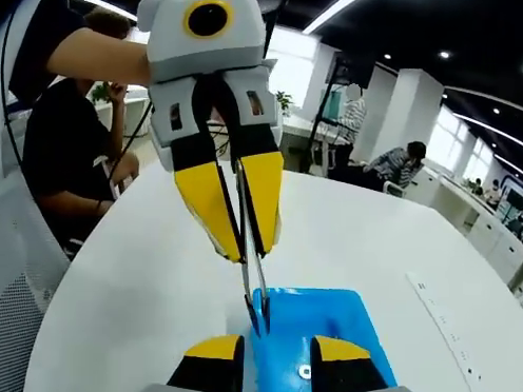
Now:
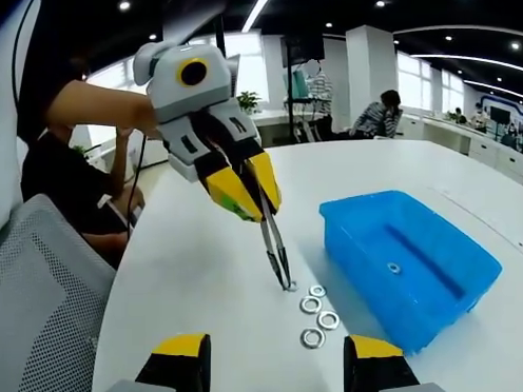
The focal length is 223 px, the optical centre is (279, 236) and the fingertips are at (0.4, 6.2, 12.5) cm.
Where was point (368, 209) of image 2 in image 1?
[314, 300]
